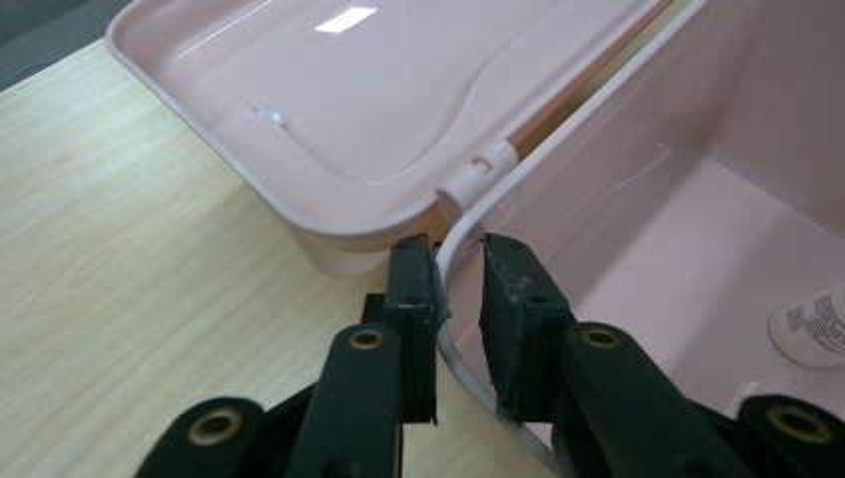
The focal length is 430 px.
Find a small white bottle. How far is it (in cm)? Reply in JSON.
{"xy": [808, 323], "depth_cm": 19.3}
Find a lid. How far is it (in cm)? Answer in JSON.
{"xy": [343, 94], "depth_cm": 17.3}
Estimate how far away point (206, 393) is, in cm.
20.3
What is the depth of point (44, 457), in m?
0.192
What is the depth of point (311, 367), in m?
0.207
